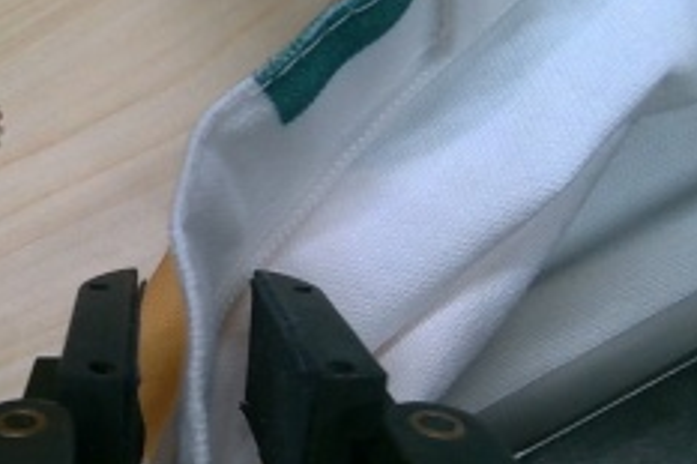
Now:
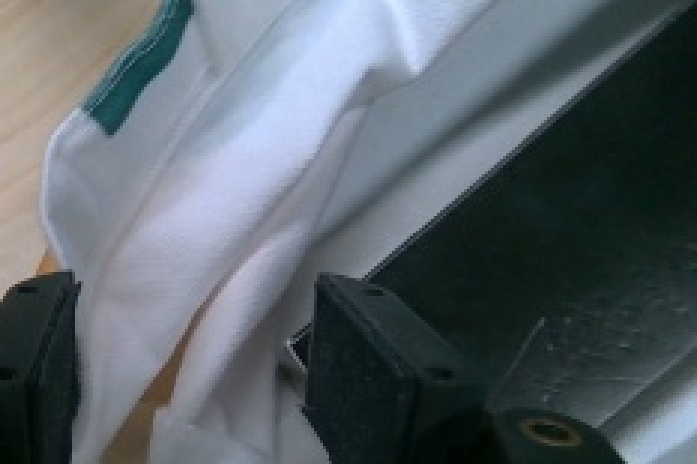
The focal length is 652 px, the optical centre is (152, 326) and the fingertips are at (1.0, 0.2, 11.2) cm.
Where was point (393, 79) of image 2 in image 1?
[689, 91]
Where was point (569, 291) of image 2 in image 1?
out of view
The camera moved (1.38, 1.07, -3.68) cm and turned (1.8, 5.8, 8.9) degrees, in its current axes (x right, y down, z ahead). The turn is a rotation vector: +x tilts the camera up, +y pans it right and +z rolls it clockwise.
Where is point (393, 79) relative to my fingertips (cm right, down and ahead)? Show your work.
Match in image 1: (689, 91)
Lens distortion: small
Without the rotation = (689, 91) rotated by (-1.8, -5.8, -8.9) degrees = (545, 61)
Shift in x = 545 - 393 = 152 px
Pixels from centre = 545 - 152 = 393 px
Depth = (focal length · move right - pixels from centre · move ahead) / shift = (652 · 1.38 - 393 · (-3.68)) / 152 = (899.76 - (-1446.24)) / 152 = 2346 / 152 = 15.4 cm
Right of the camera = (x - centre x) · depth / focal length = (393 - 152) · 15.4 / 652 = 5.7 cm
Down from the camera = (y - centre y) · depth / focal length = (79 - 326) · 15.4 / 652 = -5.8 cm
From the fingertips = (right, down, depth) - fingertips = (5.7, -5.8, 15.4) - (1.0, 0.2, 11.2) = (4.7, -6.0, 4.2) cm
Is that point where the fingertips would close? no
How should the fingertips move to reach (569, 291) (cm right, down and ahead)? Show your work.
Match in image 1: out of view, so can't triangulate
Depth ≈ 12.1 cm
Right of the camera = (x - centre x) · depth / focal length = (569 - 152) · 12.1 / 652 = 7.7 cm
Down from the camera = (y - centre y) · depth / focal length = (291 - 326) · 12.1 / 652 = -0.6 cm
From the fingertips = (right, down, depth) - fingertips = (7.7, -0.6, 12.1) - (1.0, 0.2, 11.2) = (6.7, -0.8, 0.9) cm
Is that point where the fingertips would close? no
